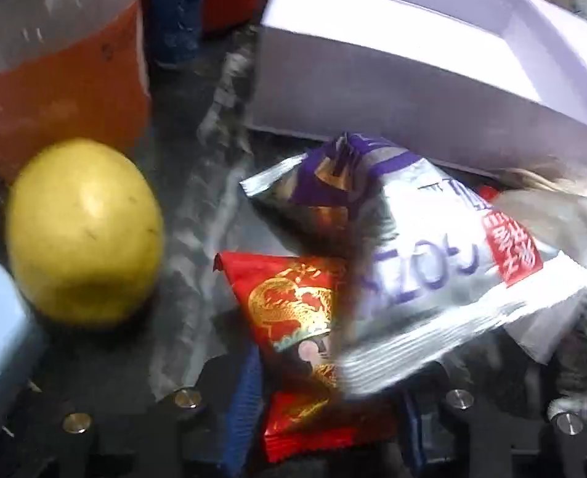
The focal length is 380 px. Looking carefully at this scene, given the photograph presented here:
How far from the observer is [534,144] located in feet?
0.54

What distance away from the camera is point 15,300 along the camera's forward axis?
94 mm

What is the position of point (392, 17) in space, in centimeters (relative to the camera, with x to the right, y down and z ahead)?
(8.0, -18.5, 27.0)

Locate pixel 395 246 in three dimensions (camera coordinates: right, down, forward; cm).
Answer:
(2.4, 0.2, 8.6)

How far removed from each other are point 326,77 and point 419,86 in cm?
4.1

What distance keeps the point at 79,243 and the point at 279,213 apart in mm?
86

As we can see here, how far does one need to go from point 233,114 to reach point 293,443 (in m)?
0.15

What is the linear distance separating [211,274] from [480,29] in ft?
1.14

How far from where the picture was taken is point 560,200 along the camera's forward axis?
13.0cm

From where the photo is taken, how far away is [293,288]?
105mm

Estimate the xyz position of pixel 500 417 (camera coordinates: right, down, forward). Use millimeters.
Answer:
(43, 39, 65)

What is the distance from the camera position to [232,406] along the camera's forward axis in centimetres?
7.8

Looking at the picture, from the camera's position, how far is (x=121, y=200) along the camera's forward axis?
3.86 inches

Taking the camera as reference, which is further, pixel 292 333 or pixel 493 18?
pixel 493 18

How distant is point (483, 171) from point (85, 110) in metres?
0.19

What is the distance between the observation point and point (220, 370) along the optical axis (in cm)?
9.1

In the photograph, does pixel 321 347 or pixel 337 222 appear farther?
pixel 337 222

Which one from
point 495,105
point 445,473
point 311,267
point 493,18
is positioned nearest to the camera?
point 445,473

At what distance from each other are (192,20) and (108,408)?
0.19 meters

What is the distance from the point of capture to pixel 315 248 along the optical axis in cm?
15.0

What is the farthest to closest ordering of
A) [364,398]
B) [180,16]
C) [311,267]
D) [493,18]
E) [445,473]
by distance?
[493,18] → [180,16] → [311,267] → [364,398] → [445,473]

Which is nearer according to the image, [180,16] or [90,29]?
[90,29]

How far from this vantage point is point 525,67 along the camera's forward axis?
10.52 inches
